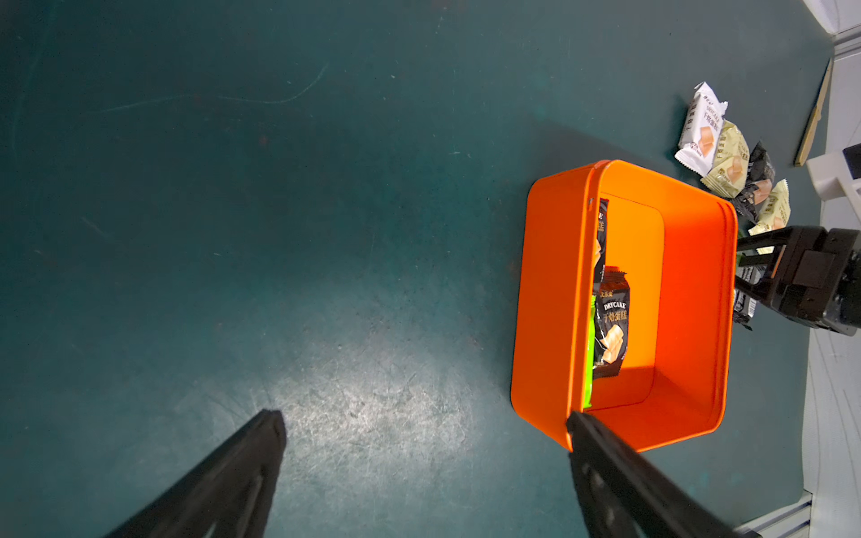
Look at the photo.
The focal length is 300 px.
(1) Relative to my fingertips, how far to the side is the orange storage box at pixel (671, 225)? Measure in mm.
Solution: For the orange storage box at pixel (671, 225): 239 mm right.
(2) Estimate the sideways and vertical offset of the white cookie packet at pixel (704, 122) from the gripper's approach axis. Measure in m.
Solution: Aligning the claw with the white cookie packet at pixel (704, 122) in gripper coordinates takes 0.286 m right and 0.069 m up.
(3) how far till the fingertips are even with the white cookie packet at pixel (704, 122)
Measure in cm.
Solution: Close to 27.4 cm.
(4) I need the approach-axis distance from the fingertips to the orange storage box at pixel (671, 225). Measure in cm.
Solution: Something like 21.6 cm.
